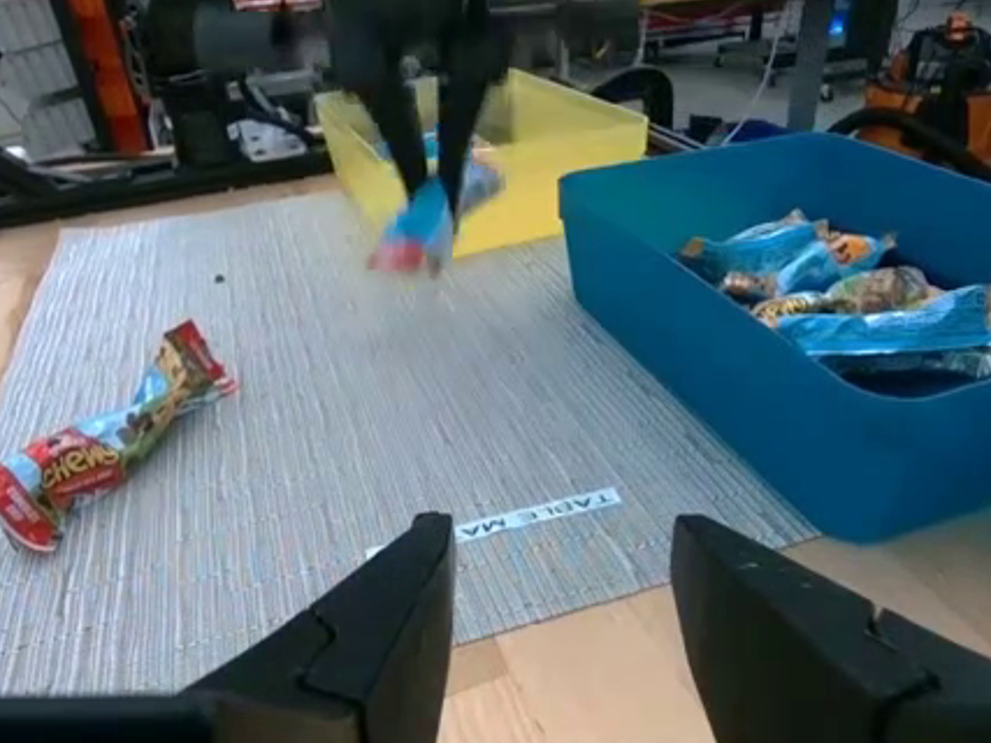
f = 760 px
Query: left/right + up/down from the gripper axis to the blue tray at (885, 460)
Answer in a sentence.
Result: Move 11.4 cm right and 4.2 cm down.
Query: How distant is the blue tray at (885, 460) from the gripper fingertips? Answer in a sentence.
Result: The gap is 17.3 cm.
